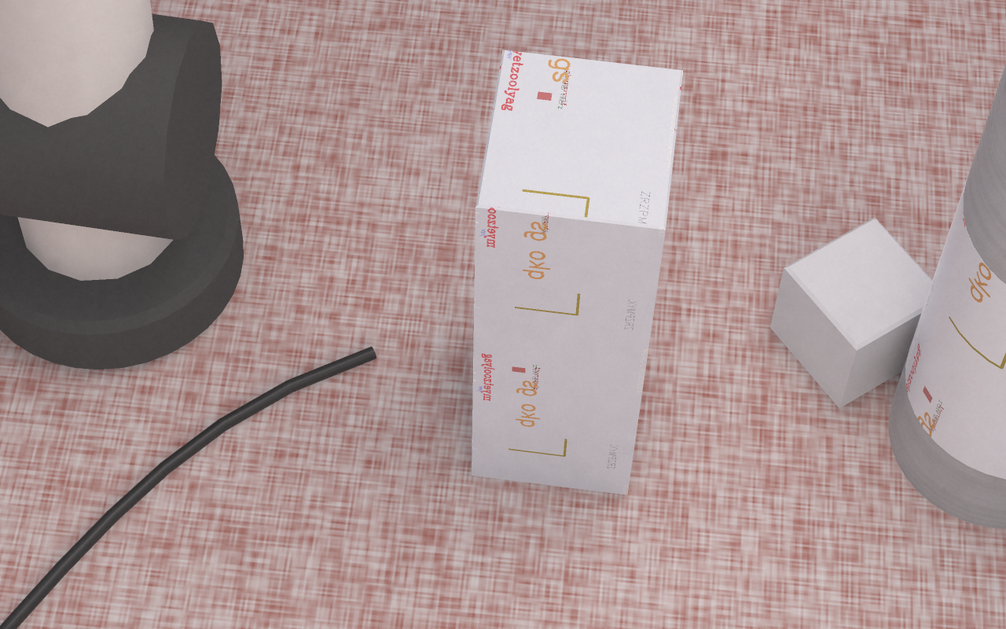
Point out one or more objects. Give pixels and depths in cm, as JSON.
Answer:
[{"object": "cube", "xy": [851, 310], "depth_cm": 85.9}]

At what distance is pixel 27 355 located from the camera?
89.6 centimetres

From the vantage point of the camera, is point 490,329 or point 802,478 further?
point 802,478

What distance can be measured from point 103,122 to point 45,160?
28 millimetres

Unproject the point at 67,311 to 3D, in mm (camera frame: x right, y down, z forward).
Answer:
(-179, -1, 867)

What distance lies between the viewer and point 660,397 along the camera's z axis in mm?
891

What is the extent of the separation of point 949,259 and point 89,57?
1.064 ft

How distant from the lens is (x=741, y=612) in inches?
32.93

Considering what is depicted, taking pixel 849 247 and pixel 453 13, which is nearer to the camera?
pixel 849 247

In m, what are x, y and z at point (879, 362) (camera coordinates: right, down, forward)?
(0.156, 0.020, 0.874)

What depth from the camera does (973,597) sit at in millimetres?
842

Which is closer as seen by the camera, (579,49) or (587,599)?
(587,599)

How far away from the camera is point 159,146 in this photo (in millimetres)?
792

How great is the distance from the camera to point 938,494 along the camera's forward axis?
0.857 metres

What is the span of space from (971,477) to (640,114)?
0.217 metres

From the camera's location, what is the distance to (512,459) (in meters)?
0.852

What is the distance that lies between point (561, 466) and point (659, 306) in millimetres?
102

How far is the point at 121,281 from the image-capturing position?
876mm
